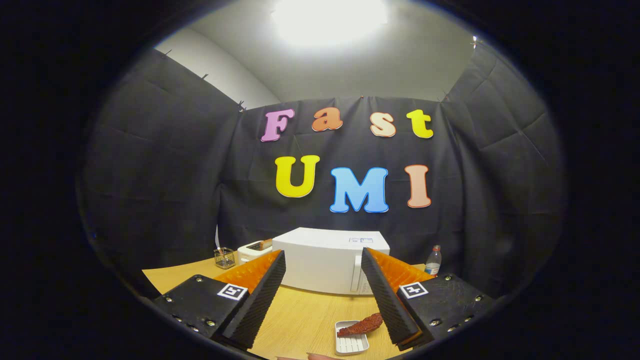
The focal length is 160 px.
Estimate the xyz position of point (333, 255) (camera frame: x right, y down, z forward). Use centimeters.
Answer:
(2.8, 24.2, 45.9)

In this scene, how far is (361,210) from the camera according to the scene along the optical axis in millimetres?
907

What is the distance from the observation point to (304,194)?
99.2 centimetres

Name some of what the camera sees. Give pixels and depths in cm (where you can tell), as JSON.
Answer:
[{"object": "pale vertical handle", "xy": [355, 274], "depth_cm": 42.7}, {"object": "white toaster", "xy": [251, 250], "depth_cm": 55.0}, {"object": "small white ribbed rectangular tray", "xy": [350, 343]}, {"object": "light wooden table", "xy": [305, 315]}, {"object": "white box-shaped microwave", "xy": [328, 260], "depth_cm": 46.2}, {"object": "small dark wire-mesh basket", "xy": [224, 258]}]

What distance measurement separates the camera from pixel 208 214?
0.944 m

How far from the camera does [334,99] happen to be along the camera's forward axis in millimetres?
1164

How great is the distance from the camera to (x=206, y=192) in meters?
0.949

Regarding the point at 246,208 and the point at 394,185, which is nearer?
the point at 394,185

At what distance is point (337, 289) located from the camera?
44.7 cm

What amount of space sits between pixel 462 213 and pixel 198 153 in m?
1.799

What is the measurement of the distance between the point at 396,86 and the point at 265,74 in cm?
232.1

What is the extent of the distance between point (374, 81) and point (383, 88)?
0.235 metres

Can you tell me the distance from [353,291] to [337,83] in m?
3.175

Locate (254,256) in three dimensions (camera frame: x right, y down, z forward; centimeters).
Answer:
(-25.7, 29.3, 51.2)

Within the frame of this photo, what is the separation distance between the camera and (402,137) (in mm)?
973

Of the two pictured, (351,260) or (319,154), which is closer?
(351,260)

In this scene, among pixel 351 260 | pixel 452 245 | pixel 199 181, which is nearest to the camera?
pixel 351 260

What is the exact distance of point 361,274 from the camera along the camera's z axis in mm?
432
